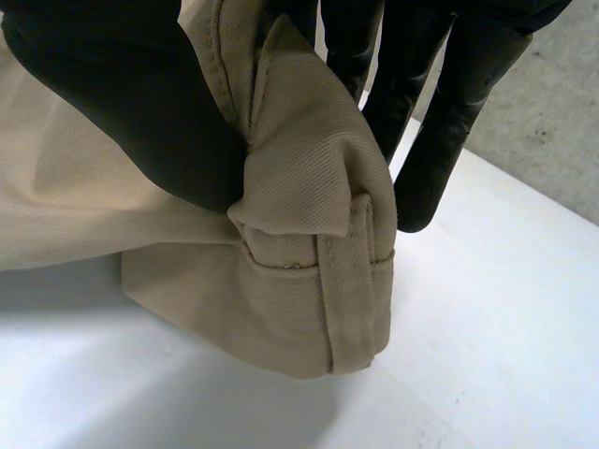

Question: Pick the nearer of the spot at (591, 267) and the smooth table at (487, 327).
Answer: the smooth table at (487, 327)

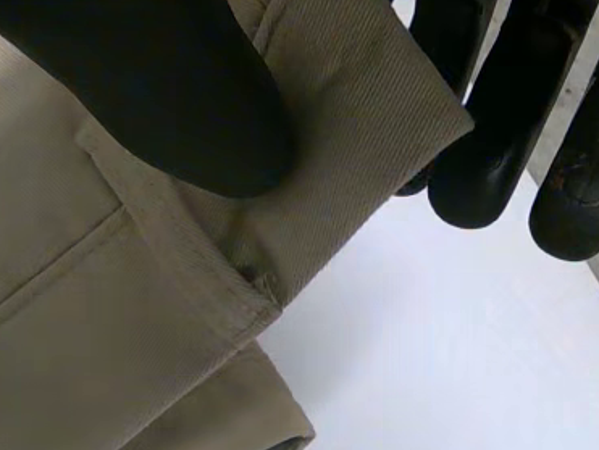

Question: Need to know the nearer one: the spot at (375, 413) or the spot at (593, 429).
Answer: the spot at (375, 413)

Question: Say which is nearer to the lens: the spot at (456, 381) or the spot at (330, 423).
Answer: the spot at (330, 423)

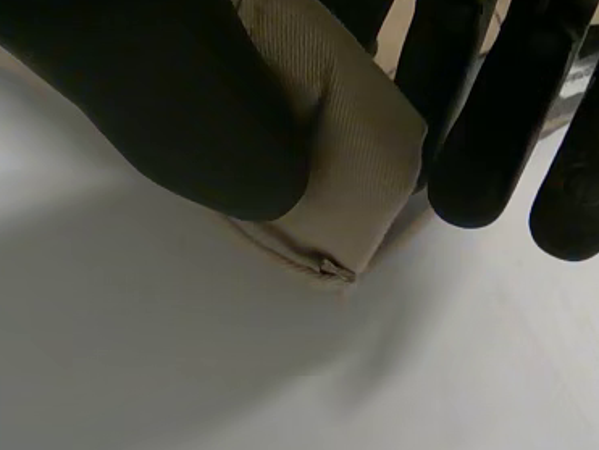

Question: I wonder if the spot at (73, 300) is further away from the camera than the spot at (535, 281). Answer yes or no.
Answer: no

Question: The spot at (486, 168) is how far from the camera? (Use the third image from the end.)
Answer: 22.8 in

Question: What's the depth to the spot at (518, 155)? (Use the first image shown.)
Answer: 23.4 in

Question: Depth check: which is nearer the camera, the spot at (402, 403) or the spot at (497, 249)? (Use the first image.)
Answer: the spot at (402, 403)

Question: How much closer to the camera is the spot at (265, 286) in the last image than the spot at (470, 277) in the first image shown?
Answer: 8.0 in

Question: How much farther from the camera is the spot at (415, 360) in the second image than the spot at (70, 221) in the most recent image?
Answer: 7.8 in

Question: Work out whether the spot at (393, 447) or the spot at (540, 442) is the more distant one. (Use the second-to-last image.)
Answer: the spot at (540, 442)

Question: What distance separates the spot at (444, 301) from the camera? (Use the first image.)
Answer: 13.8 in

